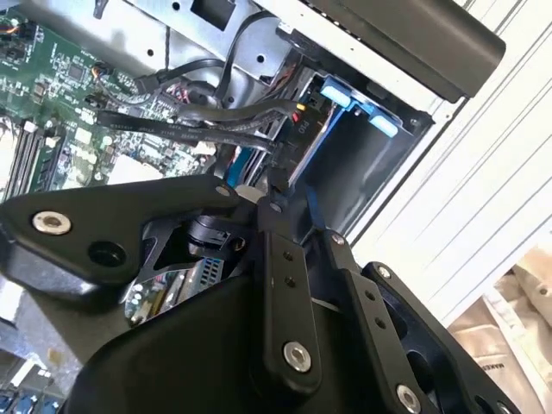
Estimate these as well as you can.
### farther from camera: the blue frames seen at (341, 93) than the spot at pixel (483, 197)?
nope

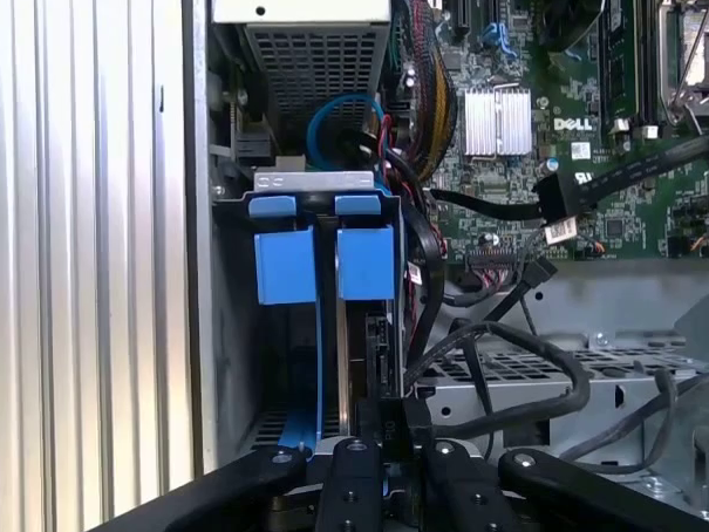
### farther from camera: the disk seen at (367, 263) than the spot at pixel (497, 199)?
nope

